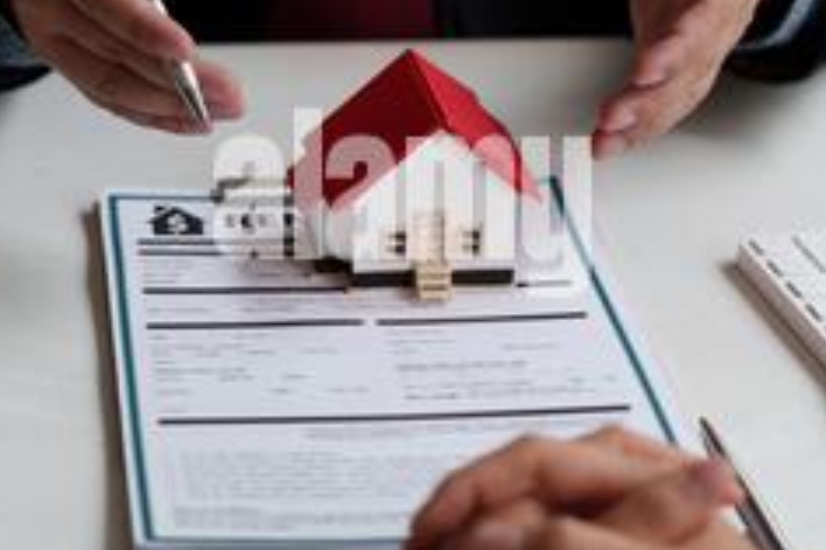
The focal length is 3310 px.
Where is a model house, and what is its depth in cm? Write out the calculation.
Location: (414, 183)
Endpoints: (327, 120), (516, 264)
Apparent size = √((516 − 327)² + (264 − 120)²) = 238 px
True size ≈ 9.7 cm
Depth = focal length × true size / apparent size = 3310 × 9.7 / 238 = 134.9 cm
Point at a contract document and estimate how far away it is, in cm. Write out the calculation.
Location: (341, 383)
Endpoints: (124, 397), (649, 369)
Apparent size = √((649 − 124)² + (397 − 369)²) = 526 px
True size ≈ 20.4 cm
Depth = focal length × true size / apparent size = 3310 × 20.4 / 526 = 128.4 cm
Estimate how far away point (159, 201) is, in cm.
142.9
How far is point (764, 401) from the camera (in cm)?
129.9
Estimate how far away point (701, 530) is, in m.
1.142
